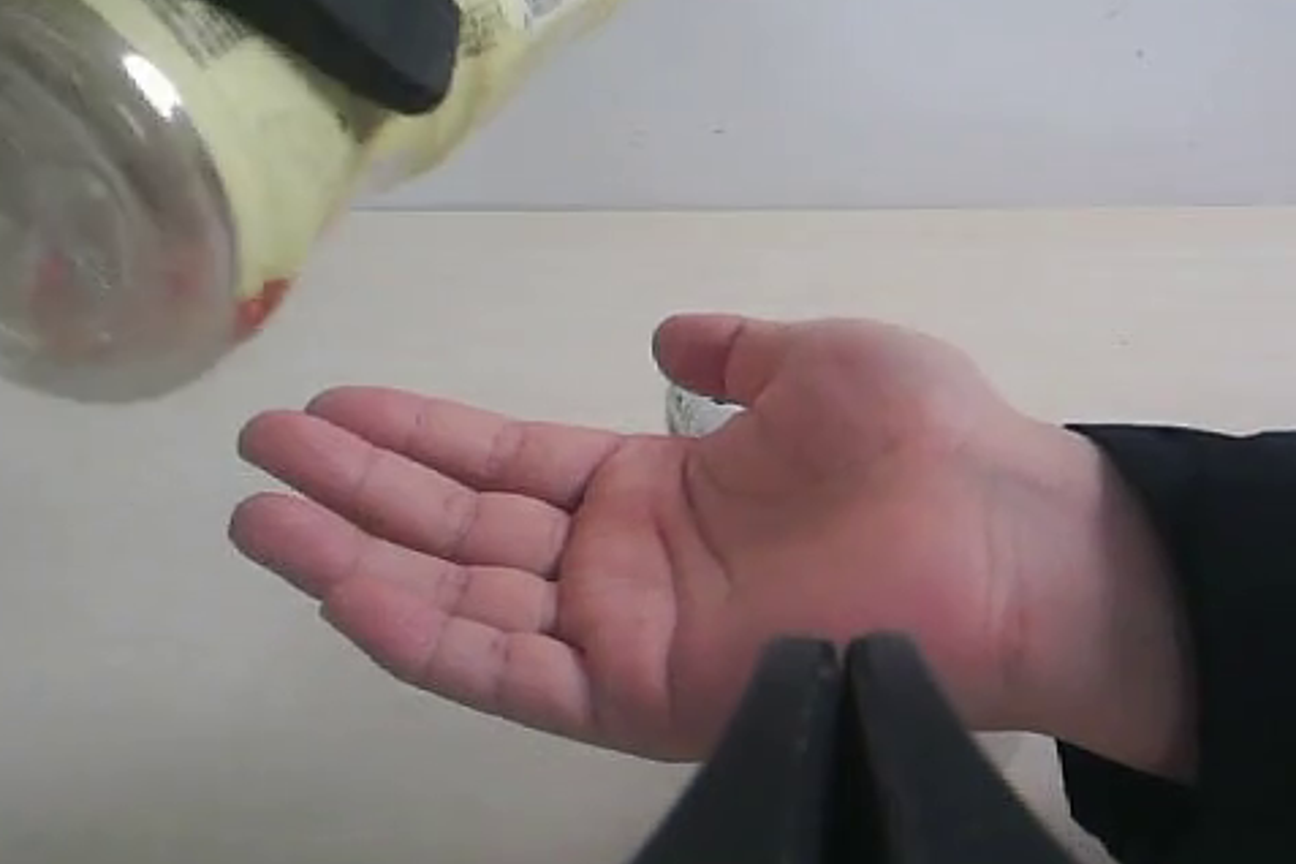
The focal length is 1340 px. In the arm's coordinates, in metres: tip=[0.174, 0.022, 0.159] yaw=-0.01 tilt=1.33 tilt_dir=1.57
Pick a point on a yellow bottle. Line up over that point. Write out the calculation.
Yellow bottle: pixel (218, 120)
Spot straight below the gripper: below the image
Error right in the image ≈ -0.061 m
Error up in the image ≈ 0.045 m
Image right, in the arm's axes = (cos(yaw), sin(yaw)) = (cos(-0.01), sin(-0.01)) = (1.000, -0.010)
Image up, in the arm's axes = (-sin(yaw), cos(yaw)) = (0.010, 1.000)
Move = error right × image right + error up × image up = -0.061 × (1.000, -0.010) + 0.045 × (0.010, 1.000) = (-0.061, 0.046) m
Target = tip + move = (0.174, 0.022) + (-0.061, 0.046) = (0.113, 0.068) m
Length of the move = √((-0.061)² + 0.046²) = 0.076 m
Lined up already (within 0.02 m)? 0.076 ≥ 0.02, so no
